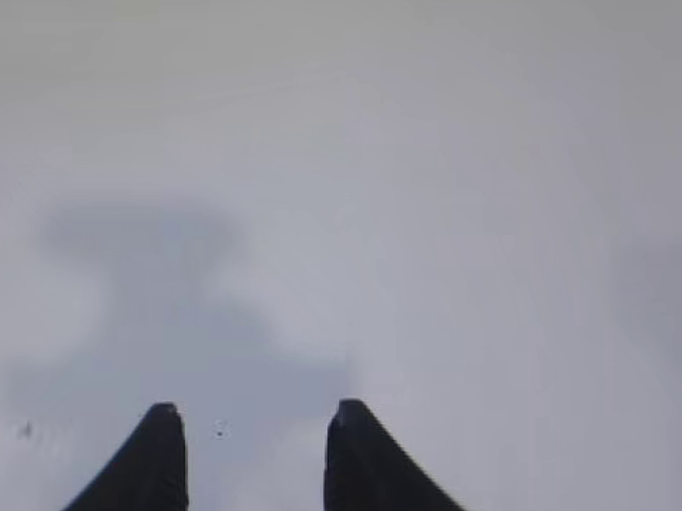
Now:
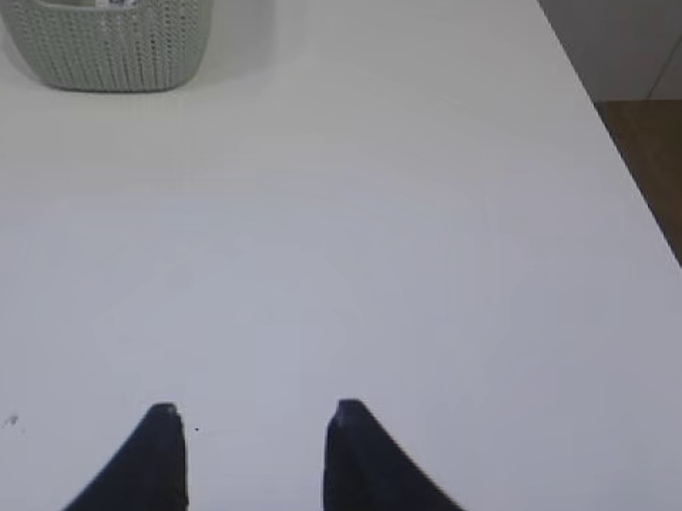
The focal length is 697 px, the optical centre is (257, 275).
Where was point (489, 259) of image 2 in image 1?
[546, 203]
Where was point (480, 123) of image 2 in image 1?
out of view
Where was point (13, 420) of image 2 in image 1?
[28, 435]
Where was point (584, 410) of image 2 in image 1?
[639, 397]
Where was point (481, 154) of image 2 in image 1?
[547, 44]
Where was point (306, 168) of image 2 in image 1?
[329, 80]
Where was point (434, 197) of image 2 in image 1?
[485, 114]
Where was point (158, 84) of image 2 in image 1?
out of view
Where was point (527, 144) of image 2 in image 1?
[606, 24]
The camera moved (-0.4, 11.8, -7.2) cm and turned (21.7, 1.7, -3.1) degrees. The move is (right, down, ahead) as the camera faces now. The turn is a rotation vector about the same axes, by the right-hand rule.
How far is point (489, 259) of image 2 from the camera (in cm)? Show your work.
In image 1: (546, 203)
Lens distortion: small
Corrected for the turn = (546, 203) rotated by (-21.7, -1.7, 3.1) degrees = (528, 487)
Disparity in y = 487 - 259 = 228 px
Pixels from centre = 487 - 275 = 212 px
Depth = (focal length * move down - pixels from centre * move ahead) / disparity = (697 * 11.8 - 212 * (-7.2)) / 228 = (8224.6 - (-1526.4)) / 228 = 9751 / 228 = 42.8 cm
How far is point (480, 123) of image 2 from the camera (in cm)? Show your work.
In image 1: out of view, so can't triangulate
Estimated depth: about 50.5 cm
